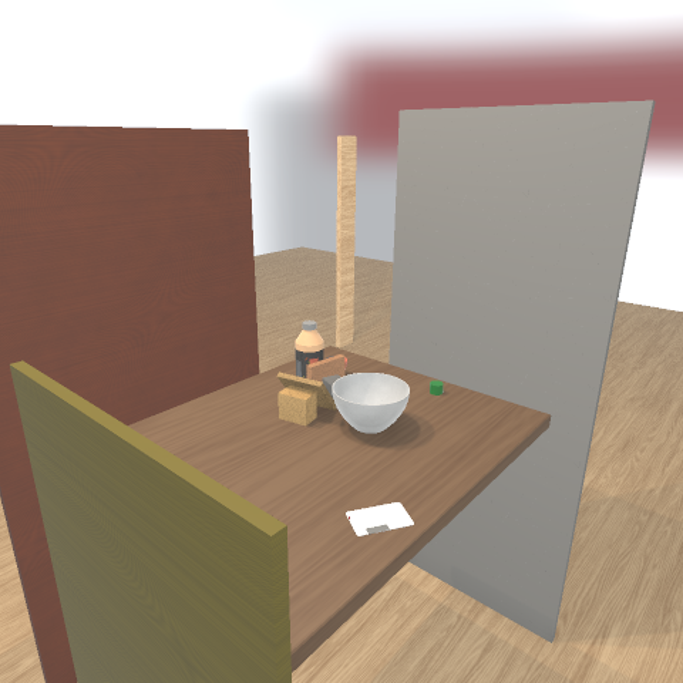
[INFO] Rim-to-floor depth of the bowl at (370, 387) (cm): 7.2
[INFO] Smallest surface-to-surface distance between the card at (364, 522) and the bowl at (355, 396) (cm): 18.0
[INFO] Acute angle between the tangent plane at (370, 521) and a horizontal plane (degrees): 0
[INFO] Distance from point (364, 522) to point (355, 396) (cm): 33.9
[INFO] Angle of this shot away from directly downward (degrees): 70
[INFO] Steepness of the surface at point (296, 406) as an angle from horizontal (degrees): 89
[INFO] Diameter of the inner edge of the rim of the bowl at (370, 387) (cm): 14.0
